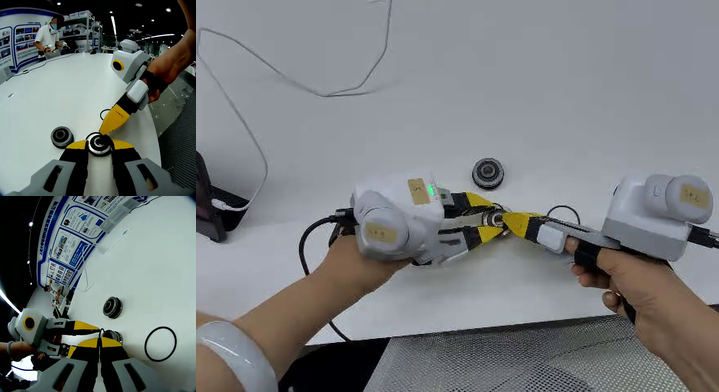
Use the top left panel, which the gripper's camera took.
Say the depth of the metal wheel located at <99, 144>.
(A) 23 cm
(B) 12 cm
(B) 12 cm

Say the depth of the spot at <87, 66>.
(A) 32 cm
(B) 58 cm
(B) 58 cm

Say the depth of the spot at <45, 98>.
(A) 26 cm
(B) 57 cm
(A) 26 cm

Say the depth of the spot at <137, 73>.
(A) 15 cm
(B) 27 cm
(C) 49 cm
(A) 15 cm

